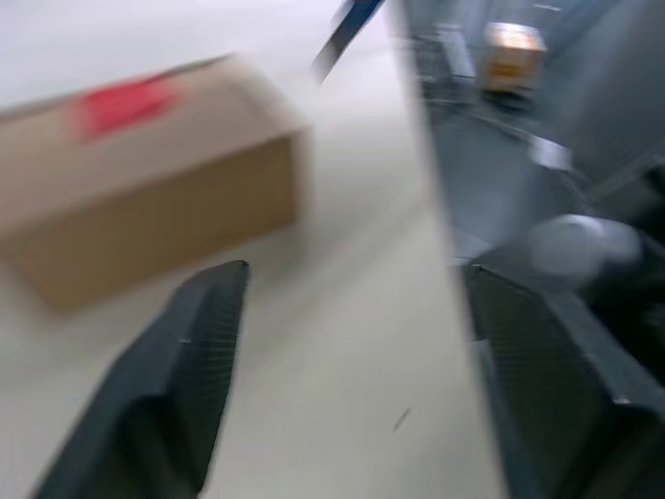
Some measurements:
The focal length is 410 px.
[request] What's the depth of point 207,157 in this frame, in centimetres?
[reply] About 20.3 cm
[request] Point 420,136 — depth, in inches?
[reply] About 13.5 in
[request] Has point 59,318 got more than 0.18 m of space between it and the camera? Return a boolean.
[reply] True
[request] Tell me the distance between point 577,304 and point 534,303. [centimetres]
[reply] About 0.7 cm
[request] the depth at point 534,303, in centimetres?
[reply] About 7.5 cm
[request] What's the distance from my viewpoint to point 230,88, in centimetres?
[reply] About 24.5 cm
